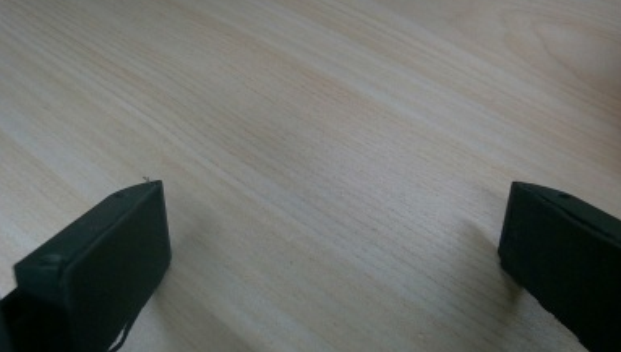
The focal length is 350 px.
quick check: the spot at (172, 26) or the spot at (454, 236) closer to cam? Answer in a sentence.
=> That's the spot at (454, 236).
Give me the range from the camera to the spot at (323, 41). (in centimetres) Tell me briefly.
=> Looks like 13.6 cm.
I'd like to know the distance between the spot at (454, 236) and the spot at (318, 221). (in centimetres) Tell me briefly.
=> Best guess: 3.9 cm.
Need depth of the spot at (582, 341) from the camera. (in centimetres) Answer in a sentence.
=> It's 6.6 cm away.
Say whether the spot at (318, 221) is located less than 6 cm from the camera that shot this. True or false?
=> false
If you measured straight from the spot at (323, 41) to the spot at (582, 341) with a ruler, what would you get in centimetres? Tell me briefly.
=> Somewhere around 11.7 cm.
